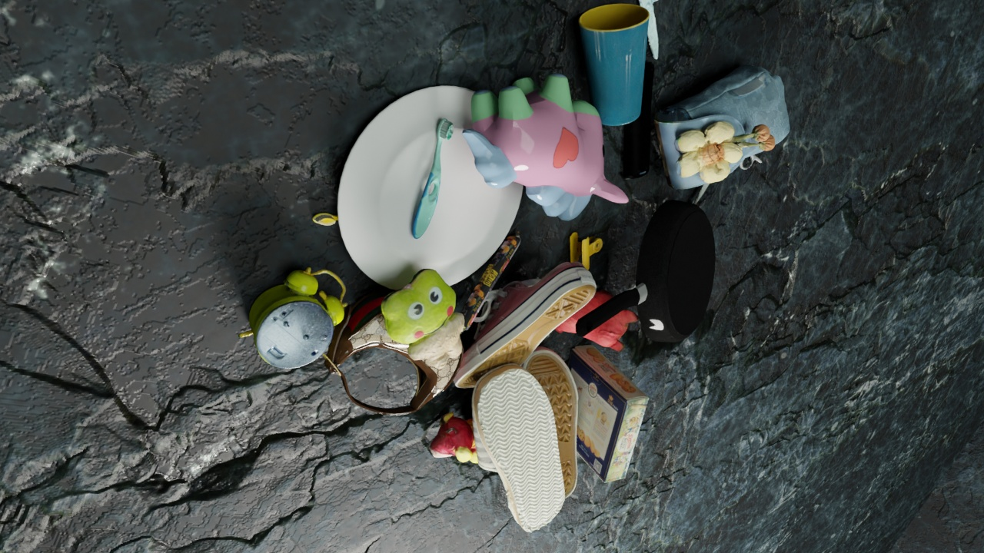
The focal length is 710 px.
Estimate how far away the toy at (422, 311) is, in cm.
79.2
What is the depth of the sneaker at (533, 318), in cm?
90.5
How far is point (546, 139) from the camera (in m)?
0.730
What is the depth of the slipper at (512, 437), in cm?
95.4
